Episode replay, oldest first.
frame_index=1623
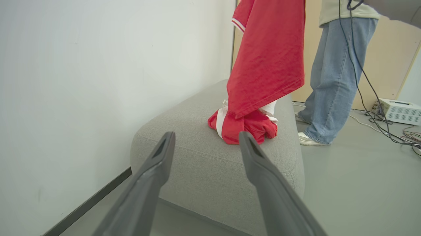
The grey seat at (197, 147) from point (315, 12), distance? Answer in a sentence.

Point (315, 12) lies at a distance from the grey seat at (197, 147) of about 1976 mm.

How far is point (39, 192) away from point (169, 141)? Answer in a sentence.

The segment joining point (39, 192) and point (169, 141) has a length of 707 mm.

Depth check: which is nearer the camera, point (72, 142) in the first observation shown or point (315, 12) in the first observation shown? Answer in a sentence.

Comparing point (72, 142) in the first observation shown and point (315, 12) in the first observation shown, the smaller distance from the camera belongs to point (72, 142) in the first observation shown.

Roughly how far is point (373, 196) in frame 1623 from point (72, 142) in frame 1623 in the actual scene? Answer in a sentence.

The Euclidean distance from point (373, 196) in frame 1623 to point (72, 142) in frame 1623 measures 1343 mm.

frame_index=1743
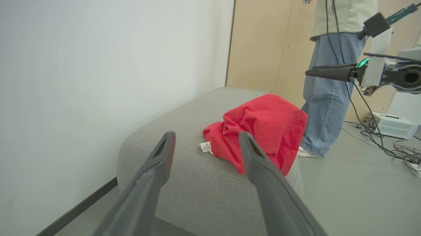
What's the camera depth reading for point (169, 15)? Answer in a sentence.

In this image, the depth of point (169, 15) is roughly 848 mm.

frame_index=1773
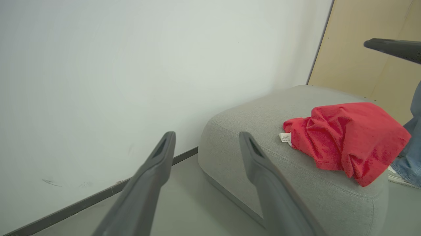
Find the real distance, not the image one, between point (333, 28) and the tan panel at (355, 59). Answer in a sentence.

The distance from point (333, 28) to the tan panel at (355, 59) is 388 mm.

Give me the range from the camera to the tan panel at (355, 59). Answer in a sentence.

From the look of it, the tan panel at (355, 59) is 1542 mm from the camera.

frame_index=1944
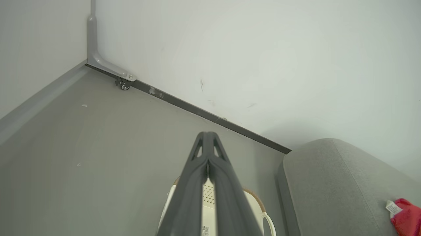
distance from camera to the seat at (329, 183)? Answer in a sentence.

From the look of it, the seat at (329, 183) is 541 mm from the camera.

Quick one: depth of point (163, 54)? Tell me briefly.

The camera is separated from point (163, 54) by 701 mm.

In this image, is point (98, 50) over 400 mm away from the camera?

Yes

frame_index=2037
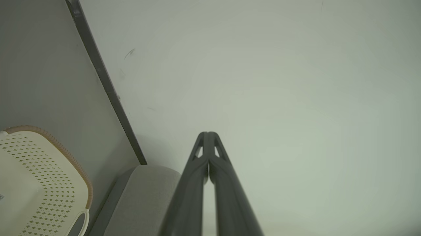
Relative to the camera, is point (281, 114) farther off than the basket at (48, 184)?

Yes

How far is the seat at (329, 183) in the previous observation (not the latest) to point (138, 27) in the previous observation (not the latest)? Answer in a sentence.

The vector from the seat at (329, 183) in the previous observation (not the latest) to point (138, 27) in the previous observation (not the latest) has a length of 941 mm.

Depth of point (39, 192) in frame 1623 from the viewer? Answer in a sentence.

The estimated depth of point (39, 192) in frame 1623 from the camera is 493 mm.

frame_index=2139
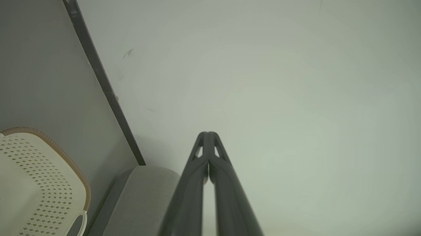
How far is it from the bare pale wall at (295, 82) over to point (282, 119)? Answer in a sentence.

The distance separating the bare pale wall at (295, 82) and point (282, 119) is roughly 114 mm.

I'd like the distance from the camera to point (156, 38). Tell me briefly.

Measured from the camera, point (156, 38) is 407 mm away.

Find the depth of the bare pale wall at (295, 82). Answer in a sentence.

The camera sees the bare pale wall at (295, 82) at a depth of 414 mm.

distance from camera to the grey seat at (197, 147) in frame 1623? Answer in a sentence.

The grey seat at (197, 147) in frame 1623 appears at a camera distance of 483 mm.

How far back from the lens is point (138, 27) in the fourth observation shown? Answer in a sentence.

The z-distance from the camera to point (138, 27) in the fourth observation shown is 638 mm.

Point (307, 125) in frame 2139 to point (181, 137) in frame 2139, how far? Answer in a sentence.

The vector from point (307, 125) in frame 2139 to point (181, 137) in frame 2139 has a length of 403 mm.

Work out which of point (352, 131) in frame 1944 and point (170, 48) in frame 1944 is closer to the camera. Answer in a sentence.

Out of point (352, 131) in frame 1944 and point (170, 48) in frame 1944, closest to the camera is point (170, 48) in frame 1944.

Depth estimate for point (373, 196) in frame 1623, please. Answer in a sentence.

The image puts point (373, 196) in frame 1623 at a depth of 728 mm.

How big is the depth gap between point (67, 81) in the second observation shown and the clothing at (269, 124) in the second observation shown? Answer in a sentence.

Behind the clothing at (269, 124) in the second observation shown, at a greater camera distance, sits point (67, 81) in the second observation shown, by 118 mm.

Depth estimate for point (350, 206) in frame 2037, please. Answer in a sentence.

Looking through the camera, point (350, 206) in frame 2037 is about 1089 mm away.

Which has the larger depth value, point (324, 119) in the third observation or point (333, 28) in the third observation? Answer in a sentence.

Ranking point (324, 119) in the third observation and point (333, 28) in the third observation by depth, the farther comes out as point (333, 28) in the third observation.

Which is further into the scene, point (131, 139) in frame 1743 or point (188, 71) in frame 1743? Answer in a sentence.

Comparing how far point (131, 139) in frame 1743 and point (188, 71) in frame 1743 are from the camera, the farther is point (188, 71) in frame 1743.

